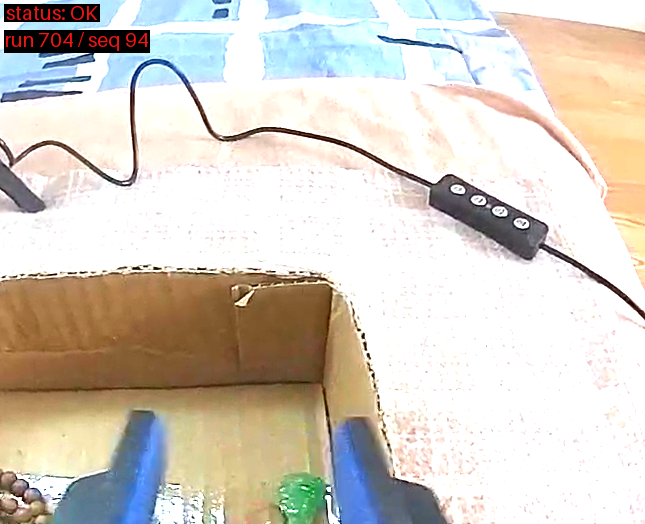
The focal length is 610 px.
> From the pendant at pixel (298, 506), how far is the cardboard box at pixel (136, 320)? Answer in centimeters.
approx. 9.2 cm
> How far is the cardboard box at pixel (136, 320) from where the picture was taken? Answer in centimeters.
approx. 22.1 cm
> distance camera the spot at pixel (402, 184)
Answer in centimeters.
approx. 35.5 cm
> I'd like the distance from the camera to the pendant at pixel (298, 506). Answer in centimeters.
approx. 20.6 cm
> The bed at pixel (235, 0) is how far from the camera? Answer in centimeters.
approx. 63.1 cm
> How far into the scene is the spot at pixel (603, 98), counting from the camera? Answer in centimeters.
approx. 116.1 cm
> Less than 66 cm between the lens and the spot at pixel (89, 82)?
yes
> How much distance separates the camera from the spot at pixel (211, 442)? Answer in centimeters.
approx. 22.5 cm
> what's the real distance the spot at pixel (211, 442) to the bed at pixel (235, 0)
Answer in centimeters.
approx. 54.8 cm
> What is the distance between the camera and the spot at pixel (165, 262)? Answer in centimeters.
approx. 30.4 cm
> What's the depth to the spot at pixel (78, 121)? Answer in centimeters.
approx. 40.2 cm
